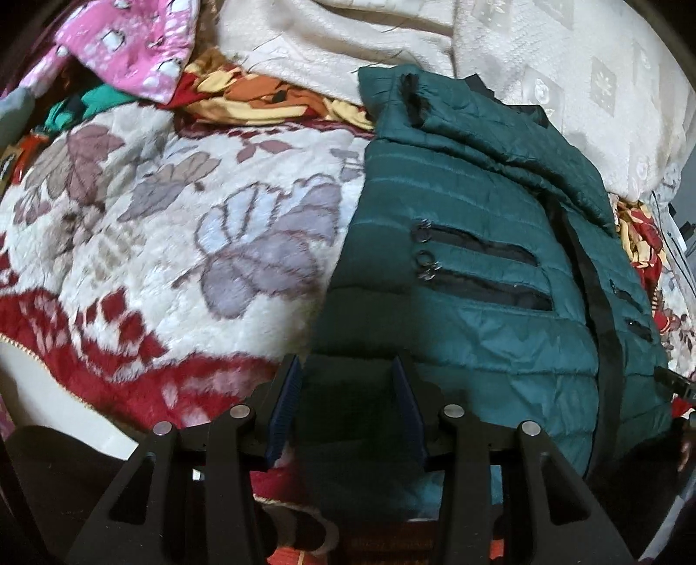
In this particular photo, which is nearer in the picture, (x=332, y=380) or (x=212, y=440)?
(x=212, y=440)

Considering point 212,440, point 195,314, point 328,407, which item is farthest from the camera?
point 195,314

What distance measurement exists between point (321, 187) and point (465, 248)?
0.124 meters

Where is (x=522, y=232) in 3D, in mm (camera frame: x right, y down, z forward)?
(156, -53, 199)

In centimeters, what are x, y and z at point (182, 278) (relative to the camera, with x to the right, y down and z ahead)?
(-12.2, -0.9, 16.9)

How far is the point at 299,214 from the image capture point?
0.632 feet

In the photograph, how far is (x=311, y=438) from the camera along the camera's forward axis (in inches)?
4.72

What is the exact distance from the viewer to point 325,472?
4.40 inches

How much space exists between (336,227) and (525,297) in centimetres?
14.7

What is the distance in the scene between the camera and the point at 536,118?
314 mm

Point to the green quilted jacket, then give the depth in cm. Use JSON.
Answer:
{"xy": [479, 278], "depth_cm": 16.4}

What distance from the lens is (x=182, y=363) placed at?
0.141 meters

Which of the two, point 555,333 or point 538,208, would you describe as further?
point 538,208

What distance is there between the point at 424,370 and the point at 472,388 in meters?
0.031

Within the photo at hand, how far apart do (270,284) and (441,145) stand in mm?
232

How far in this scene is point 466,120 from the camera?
9.55 inches

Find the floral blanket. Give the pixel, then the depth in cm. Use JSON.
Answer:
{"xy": [174, 226], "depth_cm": 19.1}

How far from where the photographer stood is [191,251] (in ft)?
0.593

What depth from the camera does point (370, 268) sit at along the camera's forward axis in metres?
0.159
